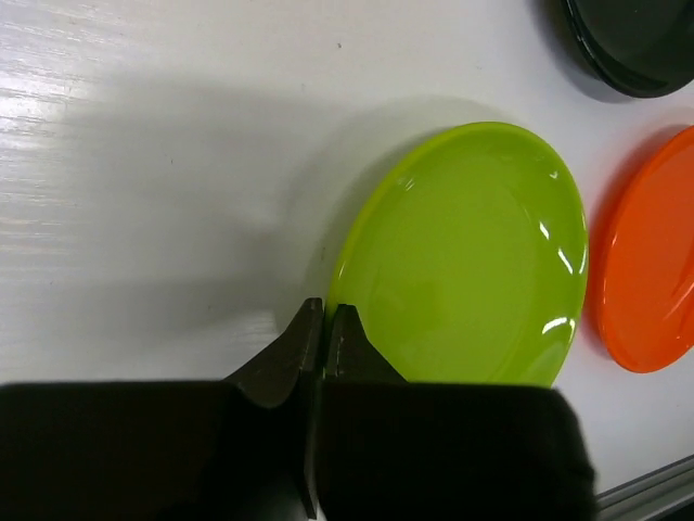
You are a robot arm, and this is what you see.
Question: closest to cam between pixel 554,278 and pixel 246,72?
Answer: pixel 246,72

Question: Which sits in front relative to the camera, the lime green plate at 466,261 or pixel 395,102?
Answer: pixel 395,102

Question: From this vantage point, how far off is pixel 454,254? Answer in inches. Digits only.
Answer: 7.2

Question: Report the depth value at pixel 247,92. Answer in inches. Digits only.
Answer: 5.2

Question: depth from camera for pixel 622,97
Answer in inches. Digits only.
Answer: 8.4

